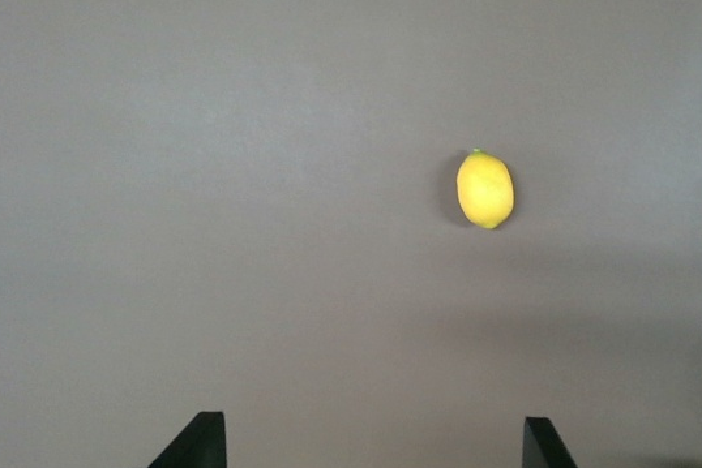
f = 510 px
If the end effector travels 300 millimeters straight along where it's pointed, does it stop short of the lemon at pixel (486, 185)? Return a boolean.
true
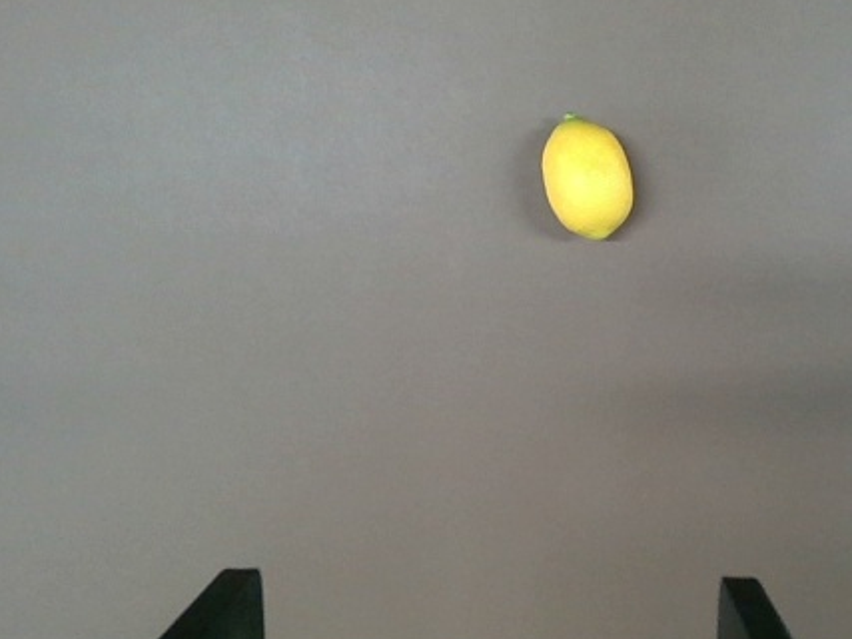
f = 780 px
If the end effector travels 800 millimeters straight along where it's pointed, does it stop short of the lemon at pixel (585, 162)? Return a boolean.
false
